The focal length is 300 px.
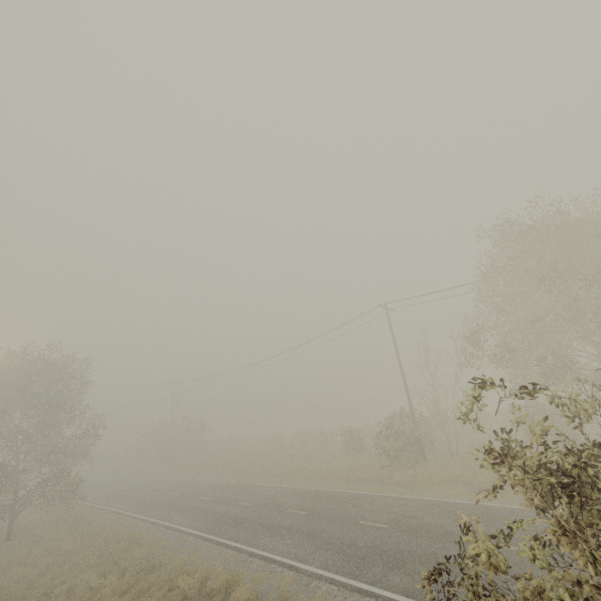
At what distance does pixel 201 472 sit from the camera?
3406 cm

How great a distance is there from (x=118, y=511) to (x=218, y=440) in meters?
31.5

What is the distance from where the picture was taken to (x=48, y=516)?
2644cm

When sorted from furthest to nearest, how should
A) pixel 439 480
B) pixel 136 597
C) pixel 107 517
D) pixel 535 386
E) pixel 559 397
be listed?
pixel 107 517, pixel 439 480, pixel 136 597, pixel 559 397, pixel 535 386

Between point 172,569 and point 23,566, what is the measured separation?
32.2ft

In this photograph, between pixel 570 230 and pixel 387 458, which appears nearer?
pixel 570 230

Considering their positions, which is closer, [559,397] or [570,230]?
[559,397]

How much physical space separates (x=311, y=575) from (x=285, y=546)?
103 inches

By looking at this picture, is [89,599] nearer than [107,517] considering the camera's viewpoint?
Yes

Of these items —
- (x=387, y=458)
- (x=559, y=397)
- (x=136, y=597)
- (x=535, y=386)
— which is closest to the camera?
(x=535, y=386)

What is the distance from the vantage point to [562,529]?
12.0 ft

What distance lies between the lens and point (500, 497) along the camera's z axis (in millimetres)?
14531

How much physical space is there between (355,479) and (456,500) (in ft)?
26.1

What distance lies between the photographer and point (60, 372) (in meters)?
24.9

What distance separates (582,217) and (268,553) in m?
22.4

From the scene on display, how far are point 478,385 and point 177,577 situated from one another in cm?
1533

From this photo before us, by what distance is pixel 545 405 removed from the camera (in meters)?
20.7
